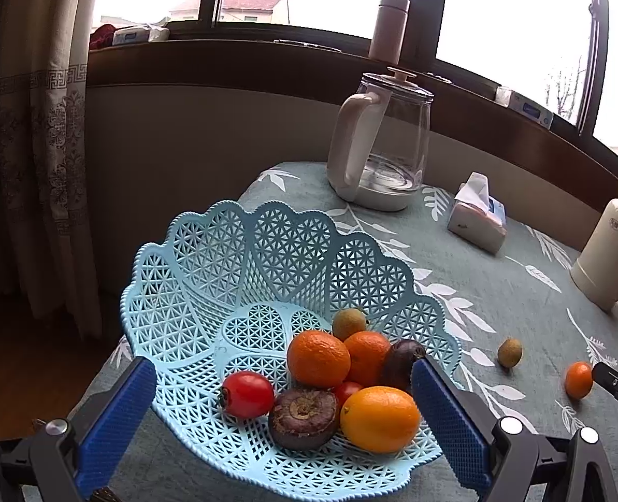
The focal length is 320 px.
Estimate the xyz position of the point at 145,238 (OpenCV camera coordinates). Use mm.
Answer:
(-476, -43, 851)

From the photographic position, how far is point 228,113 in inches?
25.67

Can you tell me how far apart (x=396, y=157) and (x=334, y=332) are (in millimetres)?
319

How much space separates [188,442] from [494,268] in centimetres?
42.2

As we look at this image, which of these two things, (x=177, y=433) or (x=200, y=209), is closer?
(x=177, y=433)

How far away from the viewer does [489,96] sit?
65.0 centimetres

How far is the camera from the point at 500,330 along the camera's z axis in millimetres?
292

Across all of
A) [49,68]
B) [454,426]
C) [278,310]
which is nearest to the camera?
[454,426]

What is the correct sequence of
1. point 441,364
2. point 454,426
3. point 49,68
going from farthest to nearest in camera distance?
point 49,68 → point 441,364 → point 454,426

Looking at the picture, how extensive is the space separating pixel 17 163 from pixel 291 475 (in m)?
1.00

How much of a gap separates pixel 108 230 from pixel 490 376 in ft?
3.35

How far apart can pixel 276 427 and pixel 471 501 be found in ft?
0.47

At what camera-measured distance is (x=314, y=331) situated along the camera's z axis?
190mm

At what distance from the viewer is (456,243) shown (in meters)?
0.42

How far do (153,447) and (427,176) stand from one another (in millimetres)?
683

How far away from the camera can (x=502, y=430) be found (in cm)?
6.2

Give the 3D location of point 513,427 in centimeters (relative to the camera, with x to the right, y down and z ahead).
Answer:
(5.6, 4.5, 6.3)

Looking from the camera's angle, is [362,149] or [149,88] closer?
[362,149]

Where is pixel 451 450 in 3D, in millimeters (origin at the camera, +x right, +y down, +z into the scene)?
(44, 58, 75)

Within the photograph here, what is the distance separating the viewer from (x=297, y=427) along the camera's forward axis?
14.7 centimetres

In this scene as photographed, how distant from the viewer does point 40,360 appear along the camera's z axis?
76.4cm

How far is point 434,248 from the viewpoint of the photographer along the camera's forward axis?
1.289 feet

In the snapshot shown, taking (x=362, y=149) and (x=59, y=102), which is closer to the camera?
(x=362, y=149)
